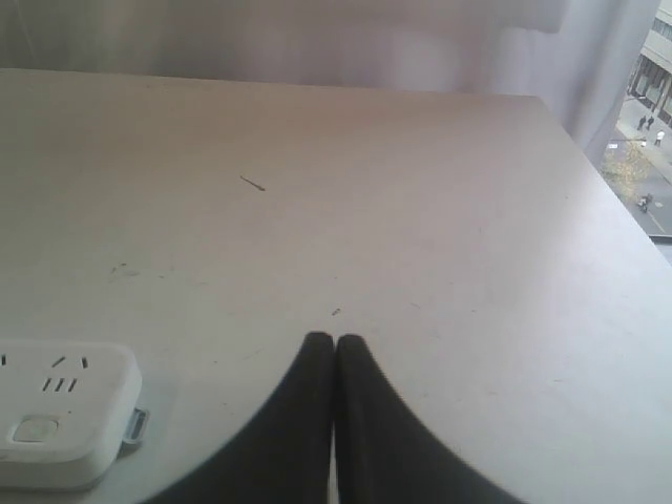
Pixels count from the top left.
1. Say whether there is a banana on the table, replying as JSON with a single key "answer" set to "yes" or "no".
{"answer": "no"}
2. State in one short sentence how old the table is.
I can't tell the table's age from a photo.
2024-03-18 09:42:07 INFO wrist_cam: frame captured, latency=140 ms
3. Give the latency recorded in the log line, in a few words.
140 ms
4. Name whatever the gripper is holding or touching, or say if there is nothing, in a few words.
Nothing
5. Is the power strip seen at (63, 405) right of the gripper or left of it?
From what I can see, left.
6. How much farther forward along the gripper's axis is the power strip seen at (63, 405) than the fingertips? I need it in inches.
3.7in in the pointing direction.
